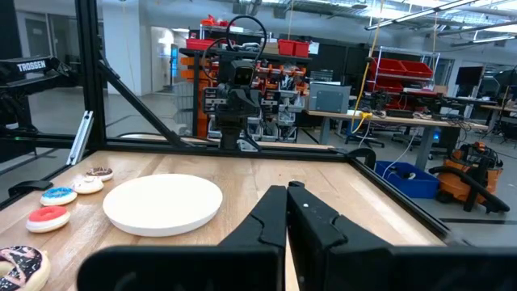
In this camera frame, the fingers aim at the mini red donut @ (49, 217) once they move down.
The gap between the jaw tips and the white plate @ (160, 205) is about 39 cm.
The horizontal offset in the image from the tool tip to the mini red donut @ (49, 217) is 31 cm left.
Along the tool axis, the mini red donut @ (49, 217) sits beyond the tool tip by 21 cm.
